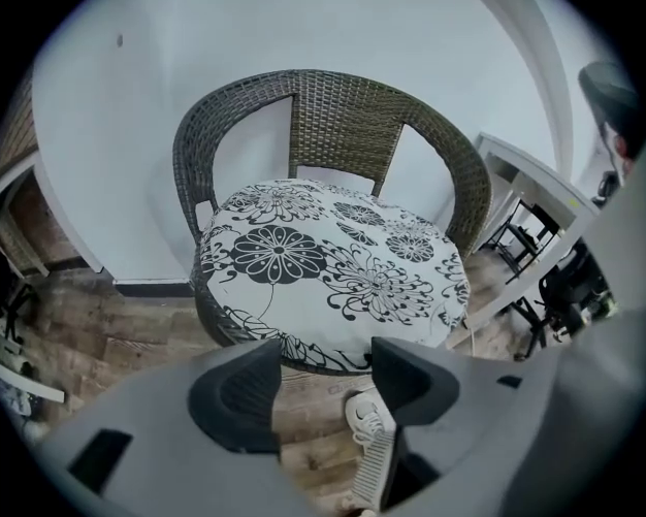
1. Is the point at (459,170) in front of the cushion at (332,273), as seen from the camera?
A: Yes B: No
B
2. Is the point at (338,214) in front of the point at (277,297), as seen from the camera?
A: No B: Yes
A
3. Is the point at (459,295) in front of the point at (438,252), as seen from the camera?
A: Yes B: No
A
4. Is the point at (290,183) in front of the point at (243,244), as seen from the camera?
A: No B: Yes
A
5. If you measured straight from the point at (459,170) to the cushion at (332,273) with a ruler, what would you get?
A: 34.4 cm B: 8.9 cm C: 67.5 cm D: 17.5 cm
A
